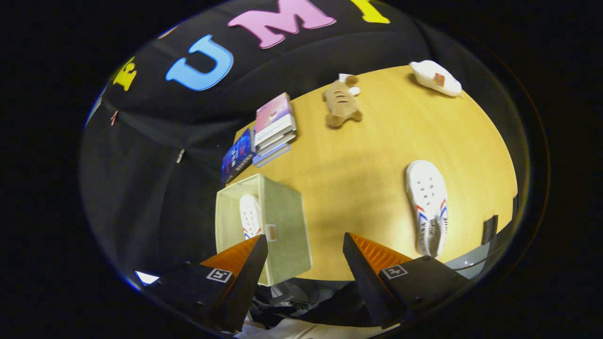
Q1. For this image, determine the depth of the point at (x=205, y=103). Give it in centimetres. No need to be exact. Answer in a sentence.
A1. The image puts the point at (x=205, y=103) at a depth of 63 centimetres.

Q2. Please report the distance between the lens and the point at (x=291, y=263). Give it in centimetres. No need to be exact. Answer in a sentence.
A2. Along the camera's viewing axis, the point at (x=291, y=263) is 29 centimetres out.

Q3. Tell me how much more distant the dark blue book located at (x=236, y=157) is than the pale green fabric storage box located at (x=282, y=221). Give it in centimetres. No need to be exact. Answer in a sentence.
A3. Behind the pale green fabric storage box located at (x=282, y=221), at a greater camera distance, sits the dark blue book located at (x=236, y=157), by 30 centimetres.

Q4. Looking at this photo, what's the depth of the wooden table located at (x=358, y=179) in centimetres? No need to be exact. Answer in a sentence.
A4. Looking through the camera, the wooden table located at (x=358, y=179) is about 38 centimetres away.

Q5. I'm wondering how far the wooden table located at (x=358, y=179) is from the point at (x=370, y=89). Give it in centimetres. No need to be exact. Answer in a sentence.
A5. Going straight from the point at (x=370, y=89) to the wooden table located at (x=358, y=179) covers 39 centimetres.

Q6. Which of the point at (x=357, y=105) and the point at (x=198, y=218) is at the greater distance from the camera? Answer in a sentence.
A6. Seen from the camera, of the point at (x=357, y=105) and the point at (x=198, y=218) the further one is the point at (x=198, y=218).

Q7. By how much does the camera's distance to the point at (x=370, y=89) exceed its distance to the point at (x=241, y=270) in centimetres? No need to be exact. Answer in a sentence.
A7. Along the optical axis, the point at (x=370, y=89) lies beyond the point at (x=241, y=270) by 37 centimetres.

